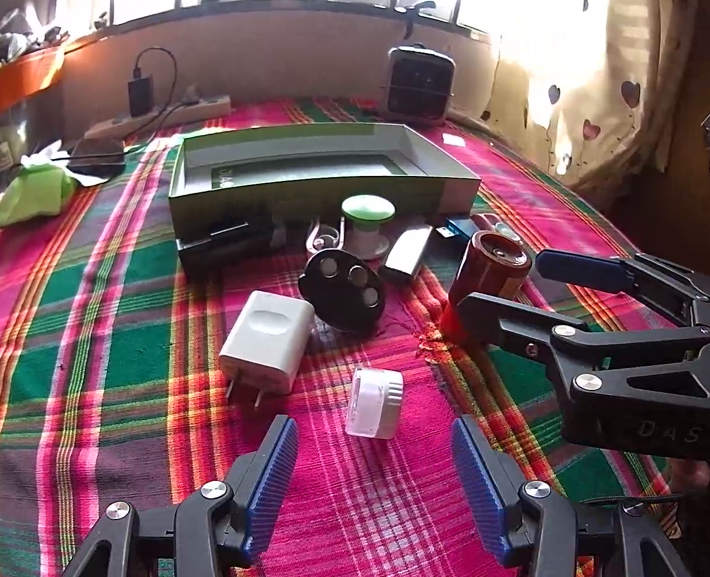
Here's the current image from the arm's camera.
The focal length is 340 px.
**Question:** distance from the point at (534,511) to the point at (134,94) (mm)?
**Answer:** About 652 mm

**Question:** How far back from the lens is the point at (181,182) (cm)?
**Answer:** About 25.7 cm

